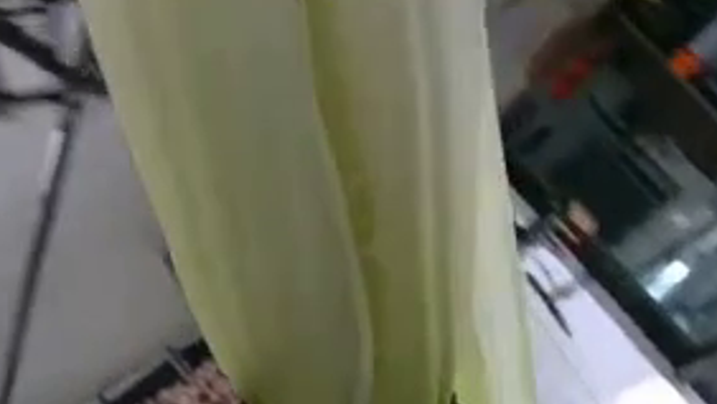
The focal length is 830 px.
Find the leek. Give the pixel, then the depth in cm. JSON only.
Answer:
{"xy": [321, 148], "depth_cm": 8.9}

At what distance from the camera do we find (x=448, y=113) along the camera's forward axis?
0.095 m

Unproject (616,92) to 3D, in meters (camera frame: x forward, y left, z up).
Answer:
(4.926, -1.451, 0.605)

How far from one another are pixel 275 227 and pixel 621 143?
5.139m

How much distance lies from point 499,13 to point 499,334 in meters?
3.954

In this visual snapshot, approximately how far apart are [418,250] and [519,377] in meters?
0.028

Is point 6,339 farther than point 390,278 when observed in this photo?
Yes

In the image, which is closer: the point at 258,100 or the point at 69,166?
the point at 258,100

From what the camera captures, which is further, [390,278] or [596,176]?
[596,176]

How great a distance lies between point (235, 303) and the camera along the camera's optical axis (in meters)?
0.090

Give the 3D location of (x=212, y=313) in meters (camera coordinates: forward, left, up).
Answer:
(0.092, 0.017, -0.013)

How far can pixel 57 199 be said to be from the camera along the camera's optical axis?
2453mm

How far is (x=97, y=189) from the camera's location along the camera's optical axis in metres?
2.616

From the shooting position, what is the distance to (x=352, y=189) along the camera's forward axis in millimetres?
92

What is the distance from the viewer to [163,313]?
4.208 m

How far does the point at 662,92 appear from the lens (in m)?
4.781

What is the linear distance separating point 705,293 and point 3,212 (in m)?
4.075

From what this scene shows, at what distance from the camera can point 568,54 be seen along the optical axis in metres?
5.038
